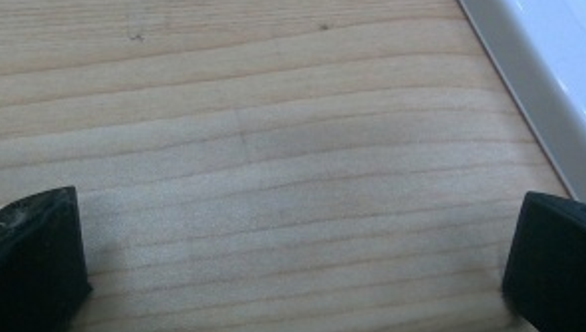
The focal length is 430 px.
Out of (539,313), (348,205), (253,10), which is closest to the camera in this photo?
(539,313)

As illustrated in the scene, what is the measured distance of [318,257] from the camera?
0.323ft

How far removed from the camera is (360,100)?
12.0cm

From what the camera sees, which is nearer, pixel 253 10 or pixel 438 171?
pixel 438 171

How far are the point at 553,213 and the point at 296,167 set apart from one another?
5.4 cm

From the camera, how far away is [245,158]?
10.9cm

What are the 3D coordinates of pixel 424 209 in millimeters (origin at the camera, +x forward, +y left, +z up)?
(106, -31, -11)

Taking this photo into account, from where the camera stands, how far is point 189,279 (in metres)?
0.09

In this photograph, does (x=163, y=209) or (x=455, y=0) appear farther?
(x=455, y=0)

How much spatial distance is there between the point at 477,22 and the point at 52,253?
12.9 cm

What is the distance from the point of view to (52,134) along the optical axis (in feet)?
0.35

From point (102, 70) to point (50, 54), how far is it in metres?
0.02

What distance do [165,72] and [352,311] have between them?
0.08 m

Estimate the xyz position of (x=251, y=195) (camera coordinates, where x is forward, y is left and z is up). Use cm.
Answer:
(10.4, 1.0, -0.7)

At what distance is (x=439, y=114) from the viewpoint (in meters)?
0.12

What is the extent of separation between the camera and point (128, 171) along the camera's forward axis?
0.342 ft

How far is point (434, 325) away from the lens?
94mm

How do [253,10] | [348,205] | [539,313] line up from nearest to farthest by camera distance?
[539,313] < [348,205] < [253,10]

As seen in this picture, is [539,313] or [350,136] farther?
[350,136]

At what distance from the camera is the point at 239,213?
0.334 ft

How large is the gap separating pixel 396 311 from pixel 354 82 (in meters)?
0.06

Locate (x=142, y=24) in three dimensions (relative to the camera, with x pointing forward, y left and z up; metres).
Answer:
(0.127, 0.045, 0.042)

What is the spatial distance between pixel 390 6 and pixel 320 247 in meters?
0.08
